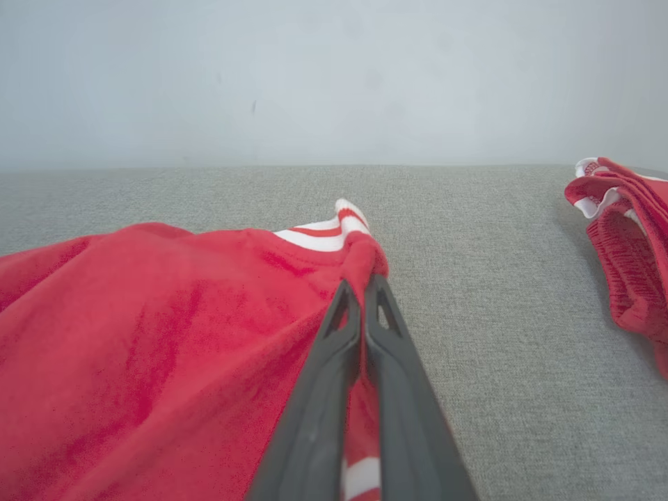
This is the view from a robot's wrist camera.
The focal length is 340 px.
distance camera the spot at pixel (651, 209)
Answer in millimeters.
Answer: Maybe 152 millimeters.
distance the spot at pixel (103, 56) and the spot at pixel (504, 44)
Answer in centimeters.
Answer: About 46.2 centimeters.
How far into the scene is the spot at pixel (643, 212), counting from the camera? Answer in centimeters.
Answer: It's about 15.4 centimeters away.
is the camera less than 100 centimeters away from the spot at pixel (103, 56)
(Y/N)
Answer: Y.
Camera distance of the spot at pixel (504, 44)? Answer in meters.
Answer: 0.364 meters, roughly.
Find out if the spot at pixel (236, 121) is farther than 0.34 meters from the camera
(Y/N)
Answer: Y.
